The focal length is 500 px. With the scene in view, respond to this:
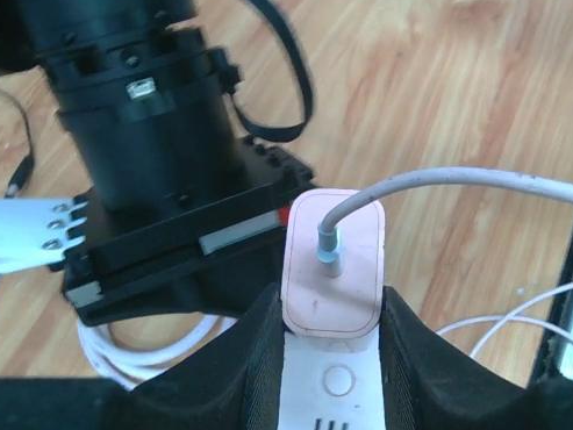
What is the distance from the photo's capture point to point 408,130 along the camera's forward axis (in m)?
0.34

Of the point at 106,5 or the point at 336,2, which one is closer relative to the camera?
the point at 106,5

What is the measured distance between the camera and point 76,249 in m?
0.17

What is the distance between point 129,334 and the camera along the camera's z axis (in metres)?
0.30

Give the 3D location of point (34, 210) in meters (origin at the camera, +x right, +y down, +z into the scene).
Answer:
(-0.096, -0.001, 0.202)

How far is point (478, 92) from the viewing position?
0.35 m

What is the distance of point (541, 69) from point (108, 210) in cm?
31.4

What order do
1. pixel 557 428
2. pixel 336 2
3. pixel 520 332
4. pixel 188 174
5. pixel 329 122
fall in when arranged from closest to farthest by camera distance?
pixel 557 428
pixel 188 174
pixel 520 332
pixel 329 122
pixel 336 2

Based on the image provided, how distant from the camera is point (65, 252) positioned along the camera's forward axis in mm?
176

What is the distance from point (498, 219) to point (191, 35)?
0.720ft

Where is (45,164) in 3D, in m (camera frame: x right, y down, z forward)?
(-0.161, -0.034, 0.357)

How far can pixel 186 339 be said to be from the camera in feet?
0.94

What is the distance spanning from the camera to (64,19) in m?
0.16

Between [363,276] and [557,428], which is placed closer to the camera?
[557,428]

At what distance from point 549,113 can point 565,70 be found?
0.04 m

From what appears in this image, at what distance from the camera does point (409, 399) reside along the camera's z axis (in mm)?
72

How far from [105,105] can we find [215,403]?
0.13 m

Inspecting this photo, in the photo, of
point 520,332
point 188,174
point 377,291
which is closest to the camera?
point 377,291

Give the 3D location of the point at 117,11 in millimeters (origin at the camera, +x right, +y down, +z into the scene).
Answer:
(-50, -61, 157)

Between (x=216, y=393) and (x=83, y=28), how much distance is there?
0.13 m

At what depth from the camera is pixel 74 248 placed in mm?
175

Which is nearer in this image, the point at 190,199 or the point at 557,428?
the point at 557,428

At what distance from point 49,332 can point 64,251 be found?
15.4cm
